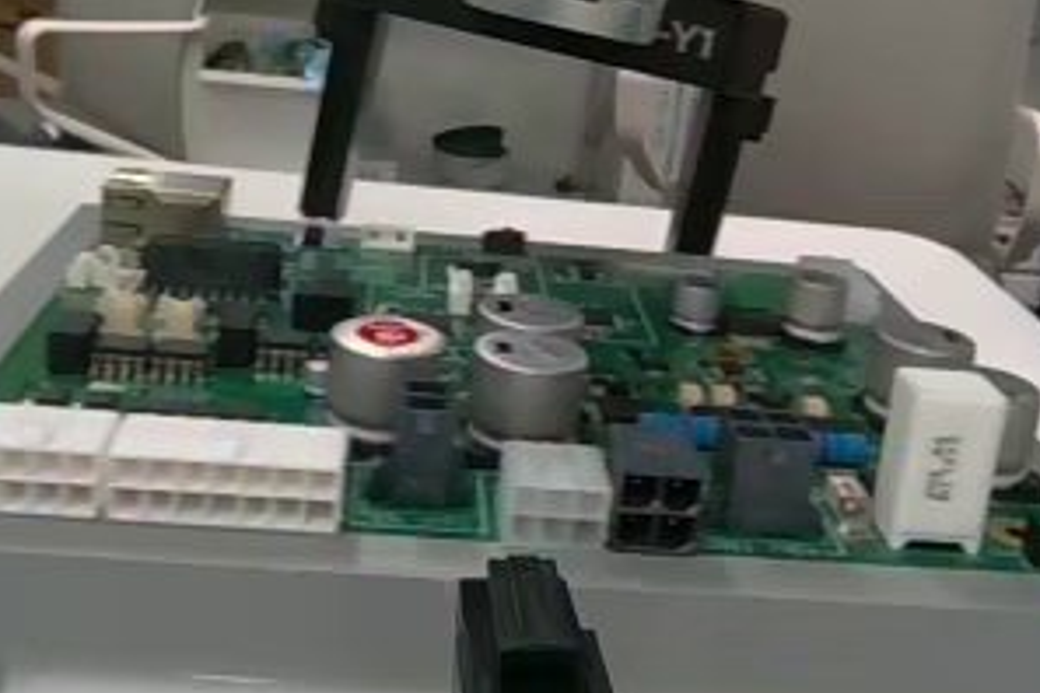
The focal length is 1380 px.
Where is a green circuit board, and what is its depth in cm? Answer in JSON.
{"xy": [635, 348], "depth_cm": 26.2}
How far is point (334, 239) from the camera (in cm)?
30.7
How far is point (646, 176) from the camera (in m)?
1.974
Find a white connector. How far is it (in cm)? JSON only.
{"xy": [534, 495], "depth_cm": 19.3}
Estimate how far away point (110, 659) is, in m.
0.190
